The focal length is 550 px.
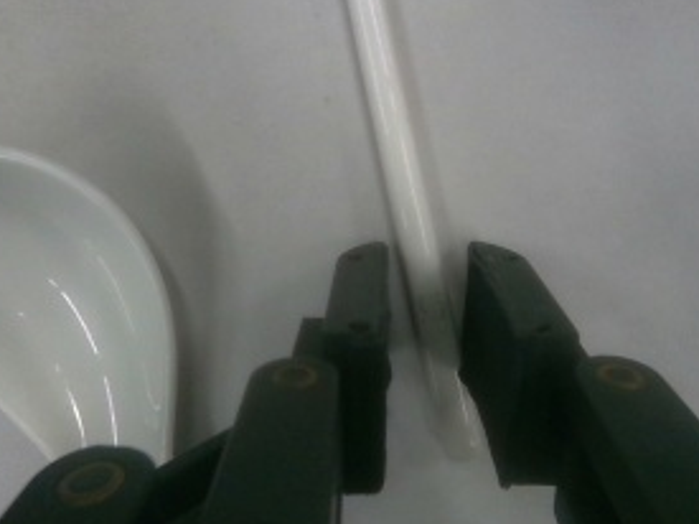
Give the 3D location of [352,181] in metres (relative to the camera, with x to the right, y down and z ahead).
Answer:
(0.001, -0.015, 0.106)

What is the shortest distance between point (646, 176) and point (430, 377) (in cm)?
5.7

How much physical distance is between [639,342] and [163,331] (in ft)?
0.302

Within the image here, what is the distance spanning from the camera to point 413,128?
0.339 ft

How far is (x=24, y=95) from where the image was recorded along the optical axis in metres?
0.106

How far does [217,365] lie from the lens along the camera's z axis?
114 mm

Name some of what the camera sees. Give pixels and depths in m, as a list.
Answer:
- white spoon [44, 288]: 0.099 m

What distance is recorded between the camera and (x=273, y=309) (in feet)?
0.366

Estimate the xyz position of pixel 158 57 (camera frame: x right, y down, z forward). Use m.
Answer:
(-0.035, -0.038, 0.103)

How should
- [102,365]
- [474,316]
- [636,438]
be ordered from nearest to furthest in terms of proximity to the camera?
[636,438] → [474,316] → [102,365]

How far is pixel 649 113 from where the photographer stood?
0.331 ft

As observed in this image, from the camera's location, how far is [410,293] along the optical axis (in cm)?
9.4

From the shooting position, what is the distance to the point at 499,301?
0.075m

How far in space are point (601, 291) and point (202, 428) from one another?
0.282 feet

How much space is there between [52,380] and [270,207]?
2.02 inches

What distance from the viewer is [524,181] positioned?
4.10 inches

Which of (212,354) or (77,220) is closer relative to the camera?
(77,220)

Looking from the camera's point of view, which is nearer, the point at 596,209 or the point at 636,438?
the point at 636,438
